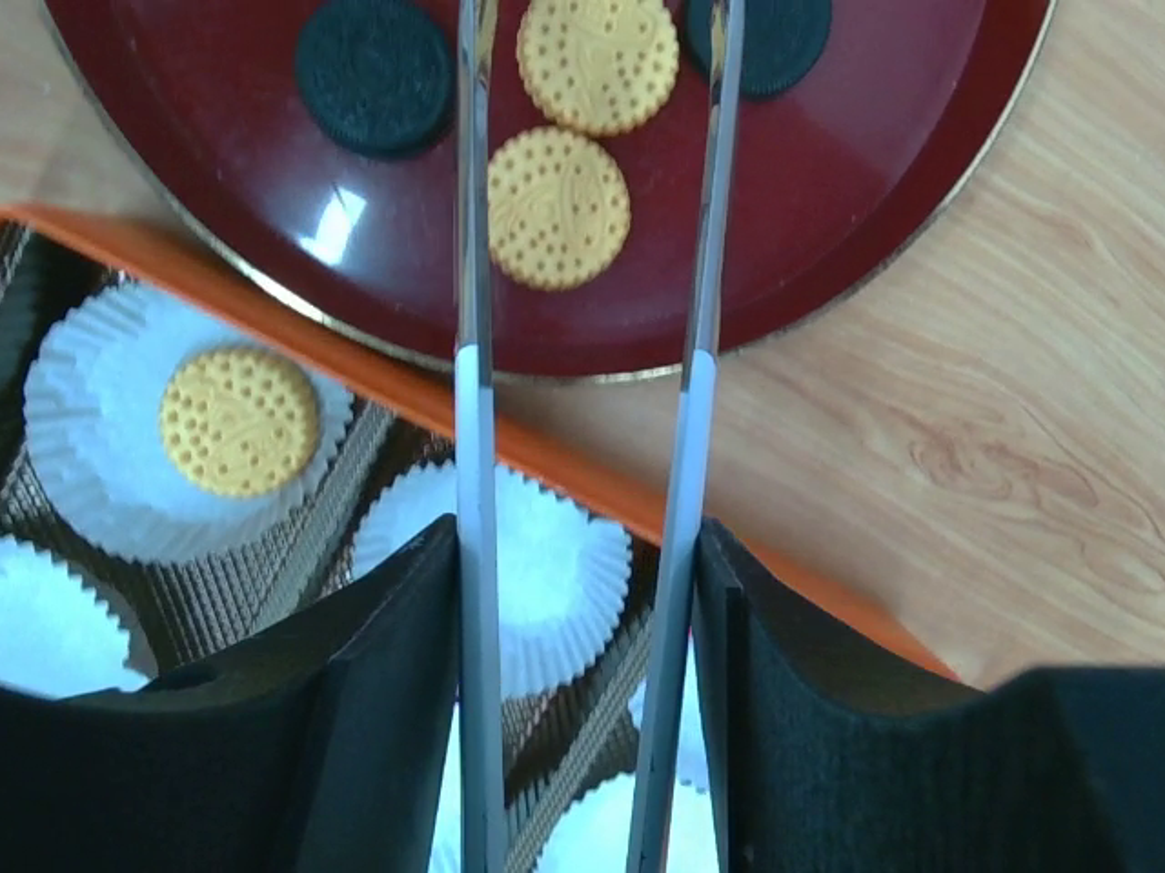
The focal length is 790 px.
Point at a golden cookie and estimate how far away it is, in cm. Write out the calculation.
Position in the image: (241, 401)
Edges: (159, 422), (317, 422)
Span in pixels = 317 - 159 = 158 px
Real span: about 4.9 cm
Depth = focal length * real span / span in pixels = 790 * 4.9 / 158 = 24.5 cm
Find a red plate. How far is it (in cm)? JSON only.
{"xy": [858, 153], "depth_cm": 26.3}
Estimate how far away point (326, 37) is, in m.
0.226
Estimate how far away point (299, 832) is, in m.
0.067
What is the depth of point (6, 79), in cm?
23.2
